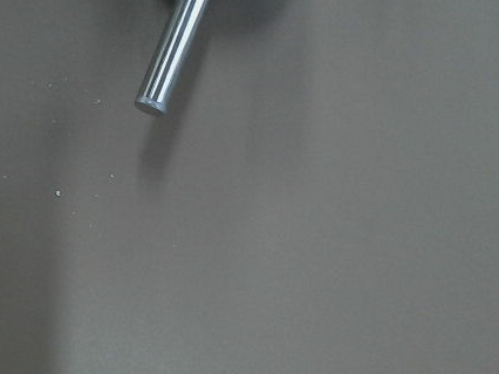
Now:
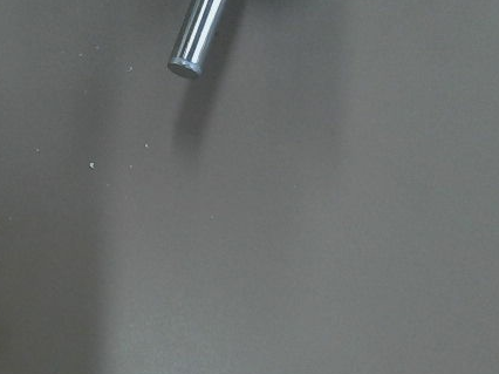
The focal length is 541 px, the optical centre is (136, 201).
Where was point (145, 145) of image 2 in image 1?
[111, 175]
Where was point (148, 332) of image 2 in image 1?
[109, 357]
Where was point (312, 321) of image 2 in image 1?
[266, 347]
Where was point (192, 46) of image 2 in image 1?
[158, 87]
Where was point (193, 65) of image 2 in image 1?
[158, 104]
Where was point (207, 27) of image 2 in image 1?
[172, 71]
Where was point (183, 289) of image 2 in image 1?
[144, 314]
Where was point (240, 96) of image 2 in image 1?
[202, 131]
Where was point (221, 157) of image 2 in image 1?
[183, 189]
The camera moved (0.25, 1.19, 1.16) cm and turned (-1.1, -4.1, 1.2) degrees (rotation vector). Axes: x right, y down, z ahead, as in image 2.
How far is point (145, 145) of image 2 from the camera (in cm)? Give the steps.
Match in image 1: (111, 175)
Lens distortion: small
Without the rotation = (111, 175) rotated by (1.1, 4.1, -1.2) degrees = (149, 165)
Shift in y = 165 - 145 = 20 px
Pixels from centre = 165 - 201 = -36 px
Depth = (focal length · move down - pixels from centre · move ahead) / shift = (541 · 1.19 - (-36) · 1.16) / 20 = (643.79 - (-41.76)) / 20 = 685.55 / 20 = 34.3 cm
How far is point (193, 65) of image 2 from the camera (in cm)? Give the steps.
Match in image 1: (158, 104)
Lens distortion: small
Without the rotation = (158, 104) rotated by (1.1, 4.1, -1.2) degrees = (195, 92)
Shift in y = 92 - 65 = 27 px
Pixels from centre = 92 - 201 = -109 px
Depth = (focal length · move down - pixels from centre · move ahead) / shift = (541 · 1.19 - (-109) · 1.16) / 27 = (643.79 - (-126.44)) / 27 = 770.23 / 27 = 28.5 cm
